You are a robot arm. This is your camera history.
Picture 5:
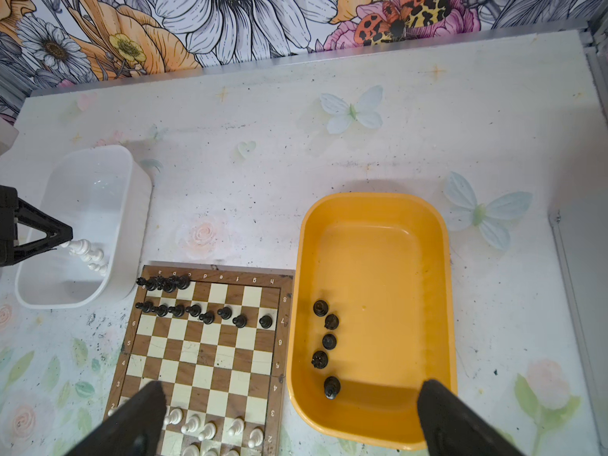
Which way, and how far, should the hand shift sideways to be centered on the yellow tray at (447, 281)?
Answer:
The off-center distance of the yellow tray at (447, 281) from the gripper centerline is 16.3 centimeters to the right.
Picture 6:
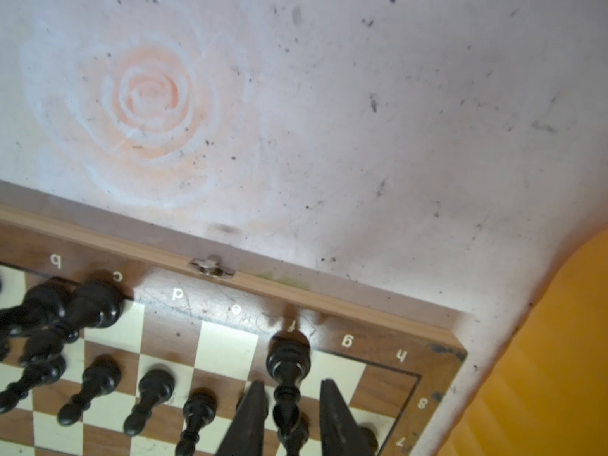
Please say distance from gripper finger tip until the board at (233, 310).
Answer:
Measured at the fingertips, my distance to the board at (233, 310) is 3.9 centimeters.
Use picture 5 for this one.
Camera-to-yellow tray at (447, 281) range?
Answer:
The yellow tray at (447, 281) is at a depth of 26.8 centimeters.
